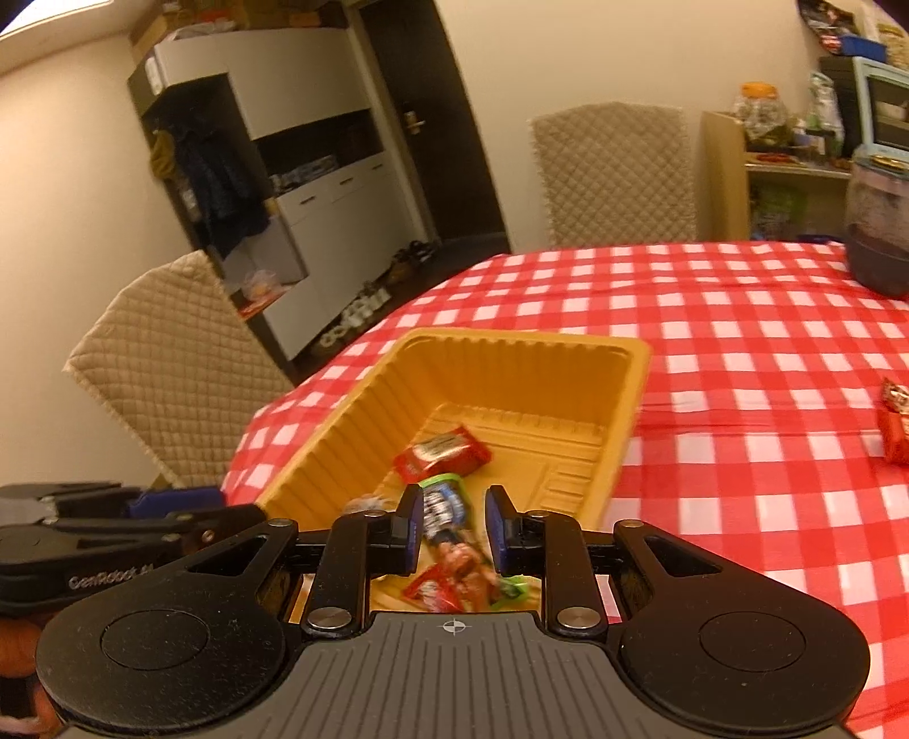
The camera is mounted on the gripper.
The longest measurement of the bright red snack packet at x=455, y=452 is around 0.065 metres.
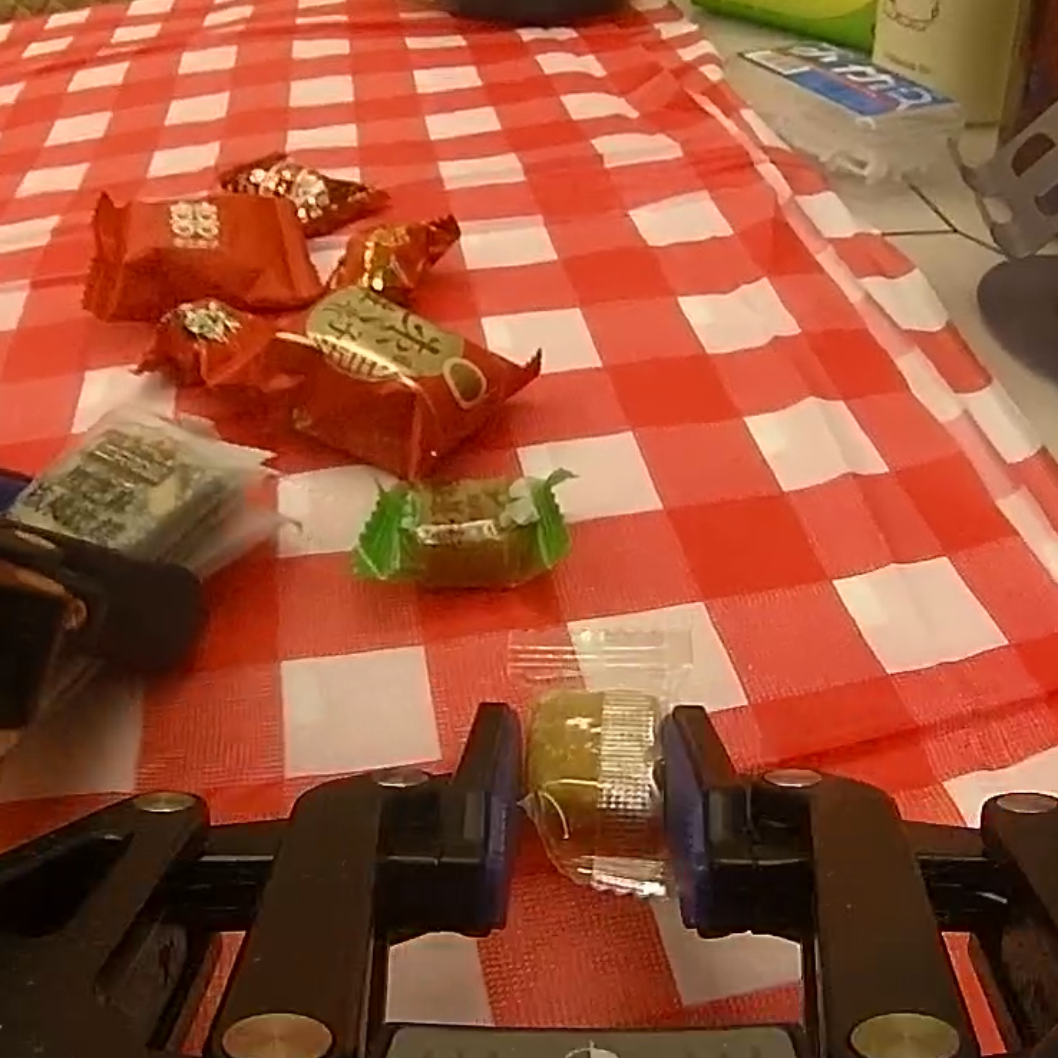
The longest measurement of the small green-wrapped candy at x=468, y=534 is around 0.042 metres.
